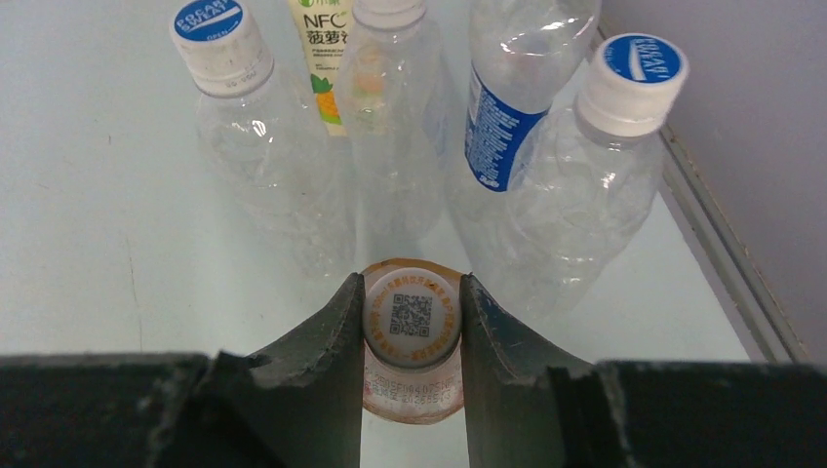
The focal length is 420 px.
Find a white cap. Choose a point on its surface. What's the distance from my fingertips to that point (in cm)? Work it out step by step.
Where the fingertips would meet: at (415, 285), depth ≈ 14.9 cm
White cap: at (639, 70), depth ≈ 13.4 cm
Forward = object depth − fingertip depth = 13.4 − 14.9 = -1.5 cm
Right of the fingertips ≈ 7.2 cm
Down from the fingertips ≈ -7.1 cm
Total distance = √(forward² + right² + down²) = √((-1.5)² + 7.2² + (-7.1)²) = 10.2 cm
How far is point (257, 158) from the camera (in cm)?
18.2
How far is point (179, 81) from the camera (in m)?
0.421
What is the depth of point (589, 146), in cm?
15.9
